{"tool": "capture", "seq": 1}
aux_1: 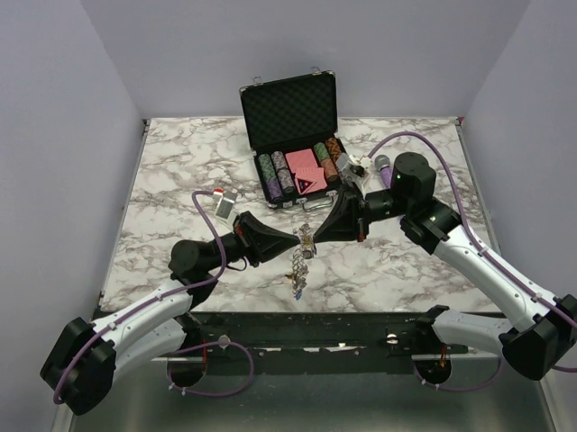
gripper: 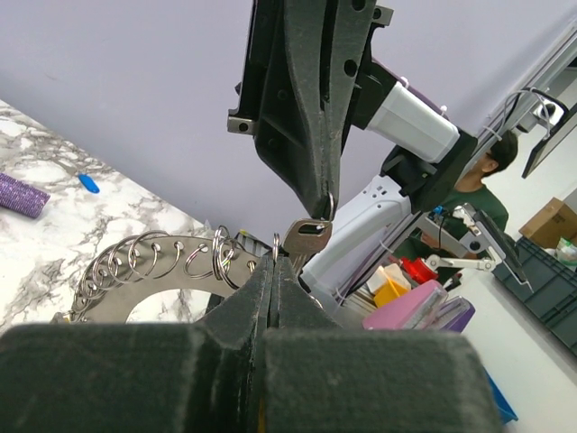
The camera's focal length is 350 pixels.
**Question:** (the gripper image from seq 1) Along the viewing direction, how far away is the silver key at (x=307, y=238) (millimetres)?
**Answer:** 168 mm

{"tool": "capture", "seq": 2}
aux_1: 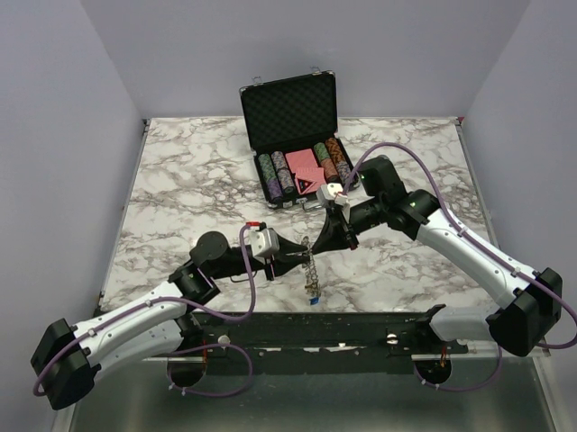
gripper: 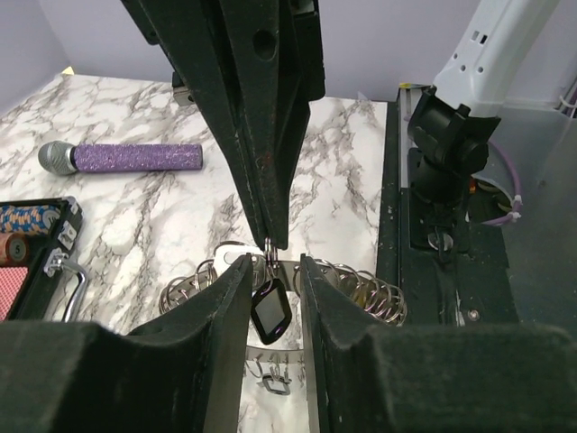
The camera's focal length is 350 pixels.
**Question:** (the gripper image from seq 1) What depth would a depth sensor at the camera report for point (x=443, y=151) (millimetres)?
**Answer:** 459 mm

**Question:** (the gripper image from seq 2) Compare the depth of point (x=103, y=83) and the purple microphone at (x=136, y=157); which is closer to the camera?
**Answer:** the purple microphone at (x=136, y=157)

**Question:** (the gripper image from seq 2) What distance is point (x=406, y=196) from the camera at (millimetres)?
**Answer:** 497 mm

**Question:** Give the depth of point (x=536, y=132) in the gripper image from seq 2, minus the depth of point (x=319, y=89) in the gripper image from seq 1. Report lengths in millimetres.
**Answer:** 410 mm

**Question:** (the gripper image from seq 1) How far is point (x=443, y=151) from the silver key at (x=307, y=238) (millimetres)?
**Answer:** 362 mm

